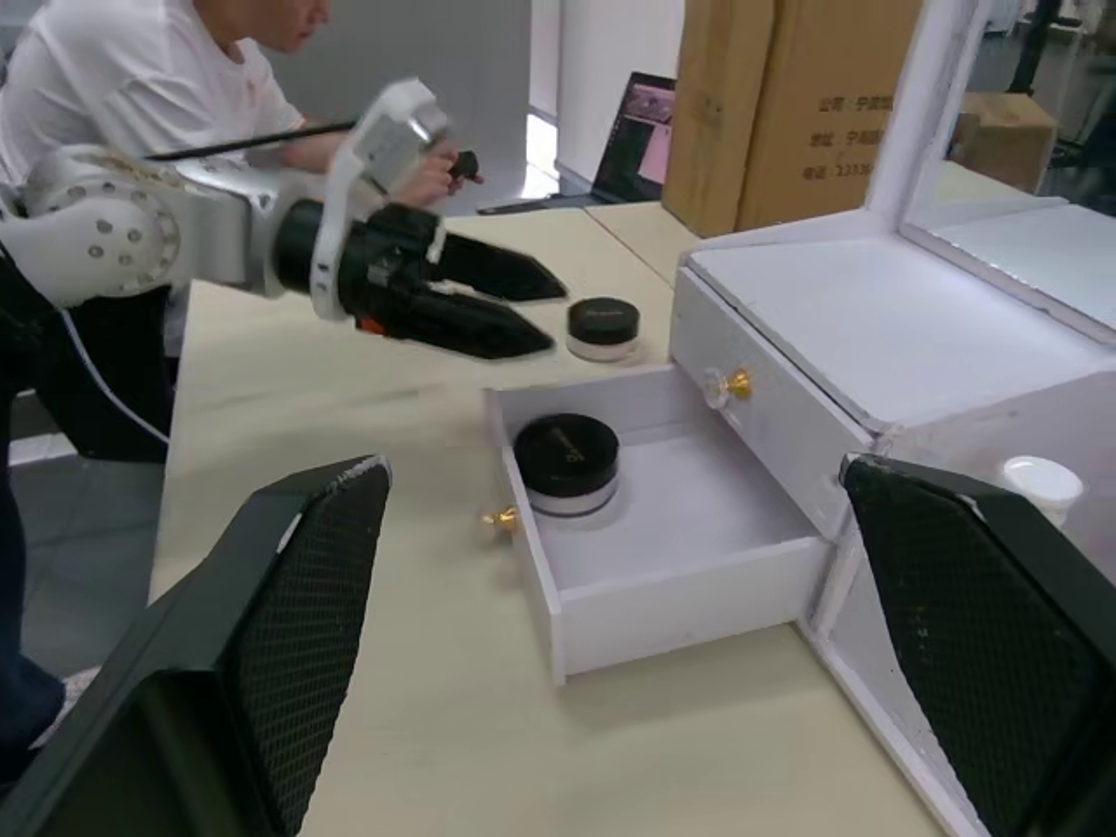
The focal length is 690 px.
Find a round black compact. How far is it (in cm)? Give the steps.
Pixel: (567, 454)
Edges: (566, 414), (566, 517)
Size in the image = 517 - 414 = 103 px
Actual size ≈ 5.3 cm
Distance from the camera = focal length × actual size / size in the image = 690 × 5.3 / 103 = 35.5 cm
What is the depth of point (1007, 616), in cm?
6.9
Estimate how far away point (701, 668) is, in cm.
28.7
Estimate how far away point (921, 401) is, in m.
0.24
